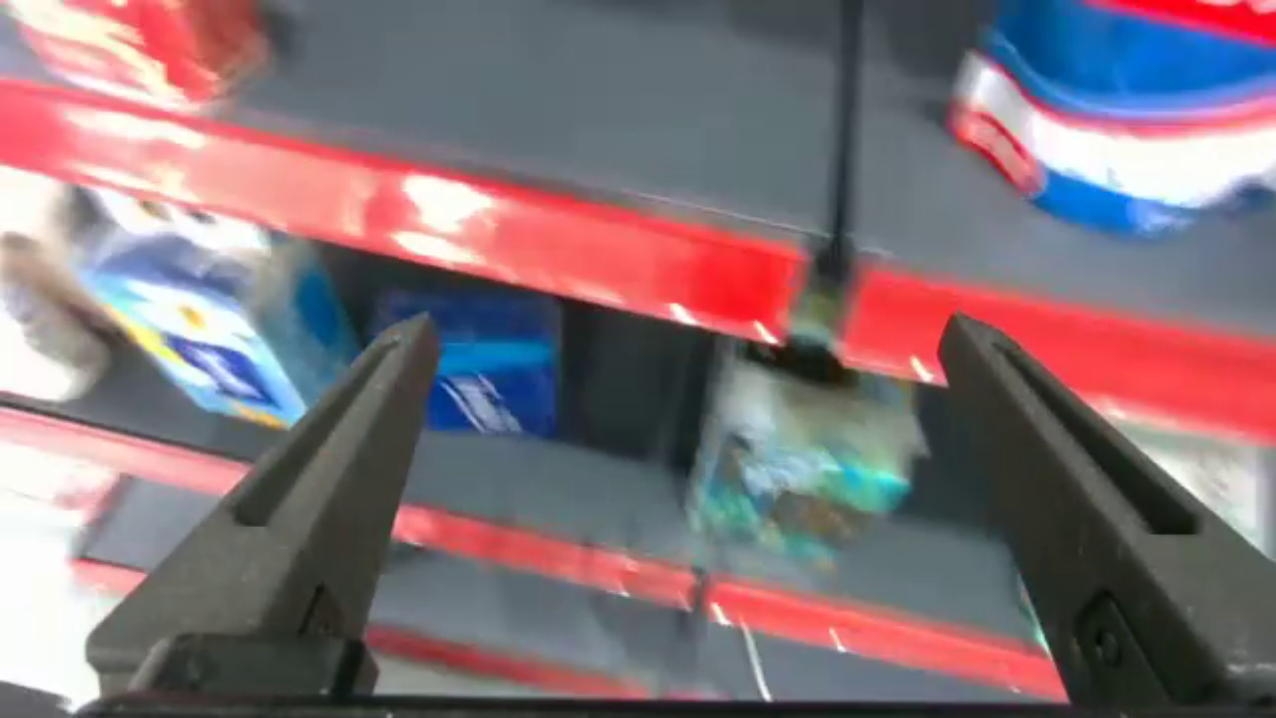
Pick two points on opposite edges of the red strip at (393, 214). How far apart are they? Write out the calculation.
Physical size ≈ 4.1 cm
Edge pixels: (386, 253), (405, 161)
Size in the image = sqrt((405 - 386)^2 + (253 - 161)^2) = 94 px
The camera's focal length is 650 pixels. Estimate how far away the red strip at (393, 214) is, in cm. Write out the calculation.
Depth = focal length * physical size / size in the image = 650 * 4.1 / 94 = 28.4 cm
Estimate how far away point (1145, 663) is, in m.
0.071
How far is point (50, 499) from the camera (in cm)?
102.9
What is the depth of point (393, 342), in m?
0.111
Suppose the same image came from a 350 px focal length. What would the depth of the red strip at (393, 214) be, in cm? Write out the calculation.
Depth = focal length * physical size / size in the image = 350 * 4.1 / 94 = 15.3 cm
